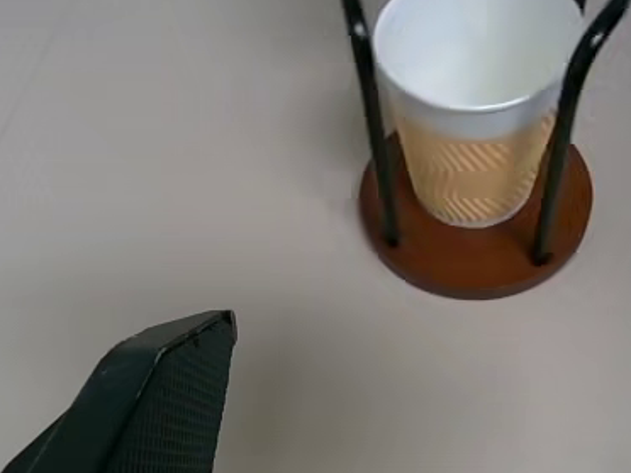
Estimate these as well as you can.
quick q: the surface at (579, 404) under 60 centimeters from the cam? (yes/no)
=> yes
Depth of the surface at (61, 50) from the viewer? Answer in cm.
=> 42.7
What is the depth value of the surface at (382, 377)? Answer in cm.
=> 28.2
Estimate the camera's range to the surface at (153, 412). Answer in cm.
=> 7.4
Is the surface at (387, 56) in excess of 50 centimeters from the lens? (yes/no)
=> no
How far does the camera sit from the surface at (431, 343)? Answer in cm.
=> 28.5
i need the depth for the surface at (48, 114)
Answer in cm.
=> 40.0
